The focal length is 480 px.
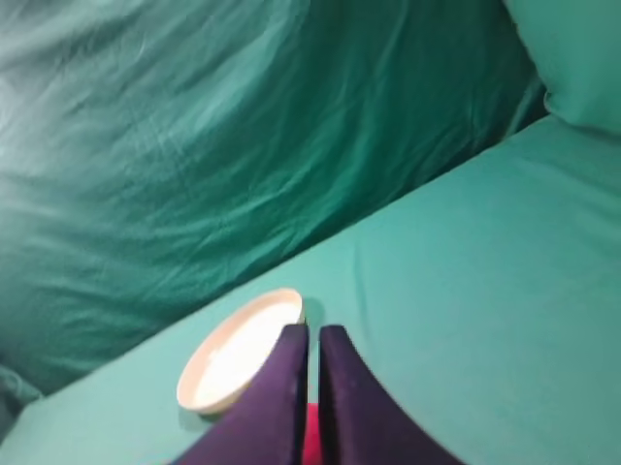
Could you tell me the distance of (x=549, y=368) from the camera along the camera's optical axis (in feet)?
1.063

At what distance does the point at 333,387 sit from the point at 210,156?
2.222 feet

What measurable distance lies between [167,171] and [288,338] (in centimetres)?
68.8

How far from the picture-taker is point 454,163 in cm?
72.8

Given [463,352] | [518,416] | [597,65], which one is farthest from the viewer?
[597,65]

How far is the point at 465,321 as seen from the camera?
41.2cm

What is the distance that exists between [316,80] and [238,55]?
0.382 feet

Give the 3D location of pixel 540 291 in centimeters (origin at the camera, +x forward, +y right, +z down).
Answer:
(38.7, 18.6, 5.3)

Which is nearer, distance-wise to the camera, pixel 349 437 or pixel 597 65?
pixel 349 437

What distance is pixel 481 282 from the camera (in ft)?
1.446

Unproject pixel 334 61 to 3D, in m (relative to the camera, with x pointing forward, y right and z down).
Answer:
(0.689, 0.036, -0.235)

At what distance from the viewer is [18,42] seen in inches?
26.67

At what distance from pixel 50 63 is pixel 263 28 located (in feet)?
1.012

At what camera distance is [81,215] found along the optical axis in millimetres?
787

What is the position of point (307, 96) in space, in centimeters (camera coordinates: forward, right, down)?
(70.5, -0.3, -18.9)

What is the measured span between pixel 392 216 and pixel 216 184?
0.280 metres

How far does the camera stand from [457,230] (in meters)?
0.543

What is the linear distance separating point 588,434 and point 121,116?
2.239 feet

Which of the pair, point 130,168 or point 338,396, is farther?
point 130,168

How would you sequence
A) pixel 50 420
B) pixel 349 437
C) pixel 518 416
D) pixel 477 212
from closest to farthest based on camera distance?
pixel 349 437 < pixel 518 416 < pixel 477 212 < pixel 50 420

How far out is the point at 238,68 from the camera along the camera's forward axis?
68.1 cm

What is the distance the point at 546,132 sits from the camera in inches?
24.02

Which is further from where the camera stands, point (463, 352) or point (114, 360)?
point (114, 360)
